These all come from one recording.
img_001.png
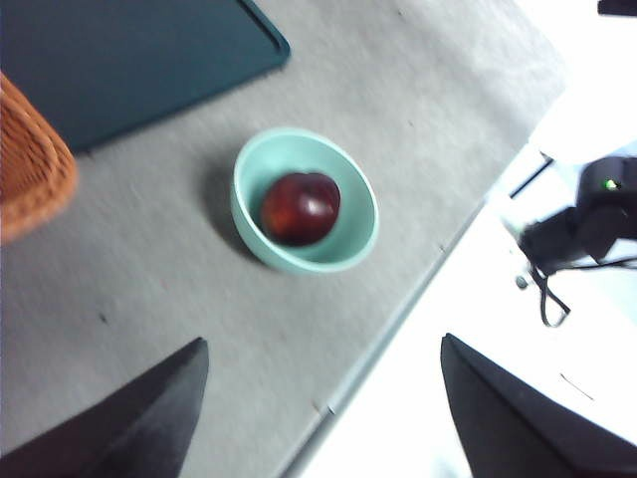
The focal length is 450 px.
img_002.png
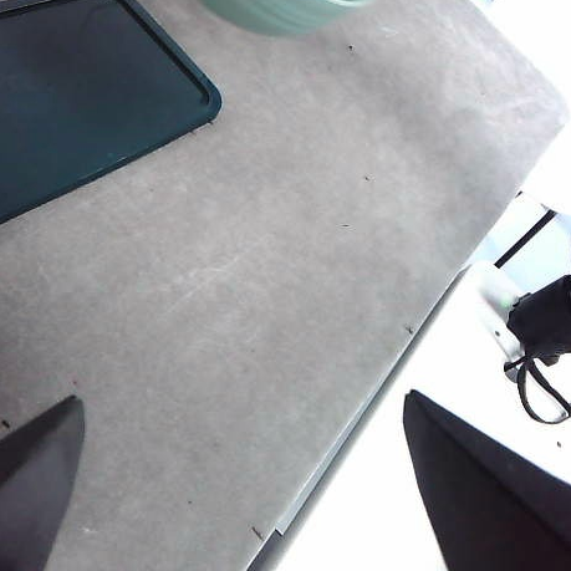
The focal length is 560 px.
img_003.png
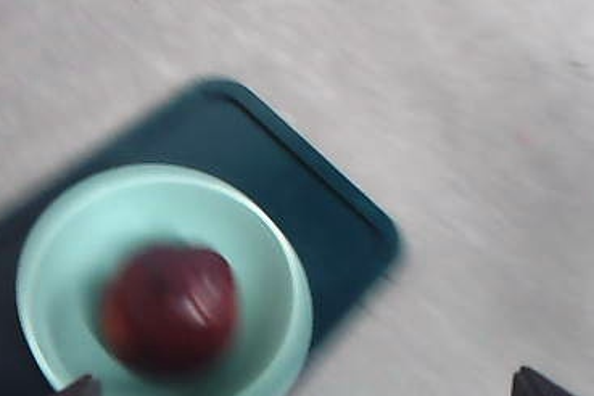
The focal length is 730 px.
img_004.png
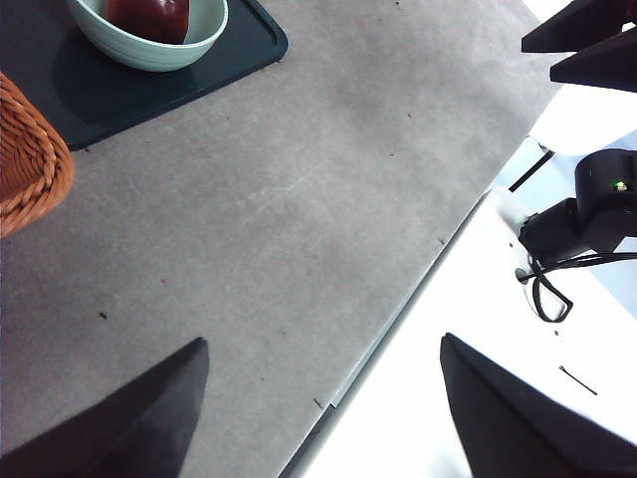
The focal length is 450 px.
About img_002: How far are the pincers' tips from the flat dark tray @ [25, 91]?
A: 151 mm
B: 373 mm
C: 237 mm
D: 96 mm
B
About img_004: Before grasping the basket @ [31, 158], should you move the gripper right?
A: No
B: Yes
A
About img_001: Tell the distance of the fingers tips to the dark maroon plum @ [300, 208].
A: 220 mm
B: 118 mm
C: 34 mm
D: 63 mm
A
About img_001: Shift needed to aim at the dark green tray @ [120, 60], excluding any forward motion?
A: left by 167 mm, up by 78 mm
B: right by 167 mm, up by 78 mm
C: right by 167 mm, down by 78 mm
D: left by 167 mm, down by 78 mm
A
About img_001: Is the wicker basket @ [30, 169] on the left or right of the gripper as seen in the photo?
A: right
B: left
B
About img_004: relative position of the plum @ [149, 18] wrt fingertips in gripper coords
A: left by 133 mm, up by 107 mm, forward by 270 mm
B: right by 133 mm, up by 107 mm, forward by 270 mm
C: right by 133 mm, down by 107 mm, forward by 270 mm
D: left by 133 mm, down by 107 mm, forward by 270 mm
A
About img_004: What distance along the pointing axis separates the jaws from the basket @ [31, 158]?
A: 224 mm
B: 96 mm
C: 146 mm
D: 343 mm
C
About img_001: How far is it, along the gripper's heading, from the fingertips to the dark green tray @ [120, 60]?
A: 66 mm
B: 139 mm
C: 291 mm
C
